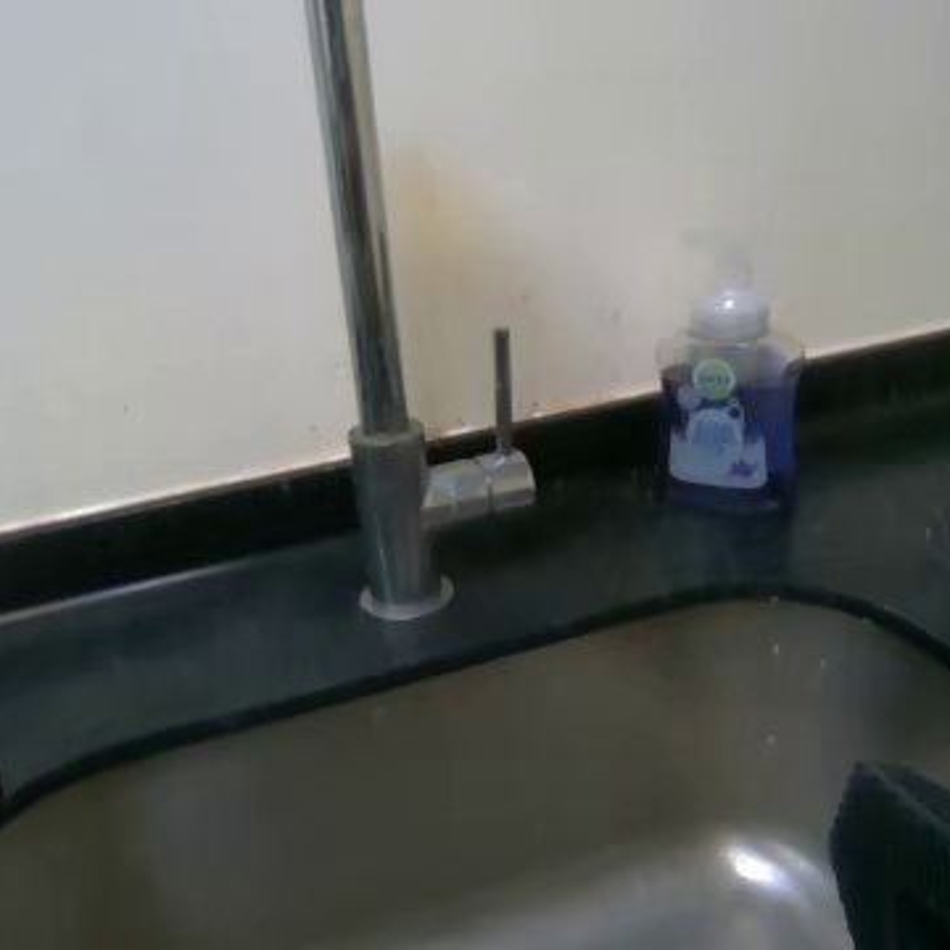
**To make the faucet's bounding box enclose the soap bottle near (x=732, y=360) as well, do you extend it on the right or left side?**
right

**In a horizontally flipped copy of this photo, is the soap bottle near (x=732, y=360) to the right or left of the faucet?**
left

